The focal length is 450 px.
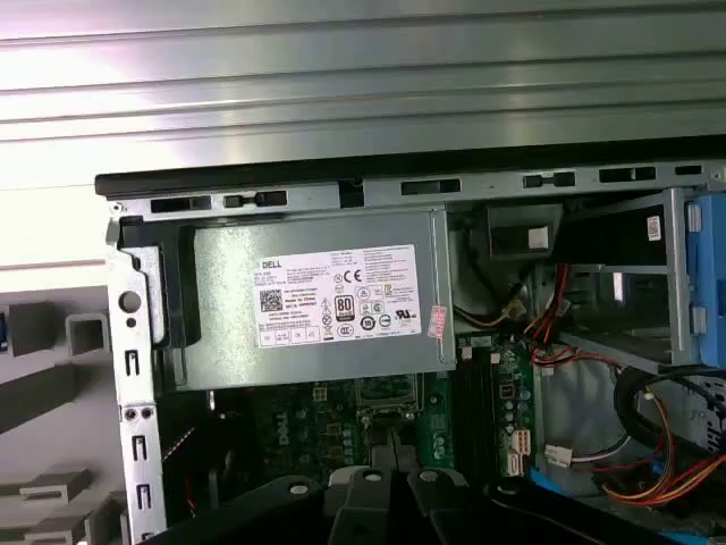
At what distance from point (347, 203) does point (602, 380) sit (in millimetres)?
293

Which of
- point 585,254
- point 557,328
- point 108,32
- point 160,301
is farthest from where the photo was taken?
point 108,32

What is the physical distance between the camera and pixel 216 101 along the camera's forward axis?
36.3cm

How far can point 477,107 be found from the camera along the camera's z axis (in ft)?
1.211

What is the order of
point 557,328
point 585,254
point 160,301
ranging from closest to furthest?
1. point 160,301
2. point 585,254
3. point 557,328

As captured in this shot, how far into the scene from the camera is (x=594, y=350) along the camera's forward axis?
11.17 inches

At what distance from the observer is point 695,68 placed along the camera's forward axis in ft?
1.227

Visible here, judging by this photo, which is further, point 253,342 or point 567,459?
point 567,459

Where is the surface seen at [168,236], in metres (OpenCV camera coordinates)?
(-0.087, -0.019, 0.201)

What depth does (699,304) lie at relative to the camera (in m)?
0.211

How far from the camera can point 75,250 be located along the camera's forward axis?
36.3 centimetres

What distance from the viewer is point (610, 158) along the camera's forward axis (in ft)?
0.666

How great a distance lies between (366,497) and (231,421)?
0.203 meters

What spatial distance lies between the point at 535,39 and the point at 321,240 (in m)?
0.291

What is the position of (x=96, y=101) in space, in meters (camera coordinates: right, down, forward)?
(-0.216, -0.143, 0.360)

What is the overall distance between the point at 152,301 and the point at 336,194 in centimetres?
9.4

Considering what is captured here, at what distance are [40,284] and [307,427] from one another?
0.813 feet

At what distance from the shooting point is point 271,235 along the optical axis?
0.209 metres

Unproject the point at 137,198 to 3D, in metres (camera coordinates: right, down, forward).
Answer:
(-0.100, -0.035, 0.197)

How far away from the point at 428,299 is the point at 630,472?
282 mm

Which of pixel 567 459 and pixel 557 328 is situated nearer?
pixel 557 328

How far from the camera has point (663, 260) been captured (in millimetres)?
225

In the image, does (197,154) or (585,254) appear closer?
(585,254)
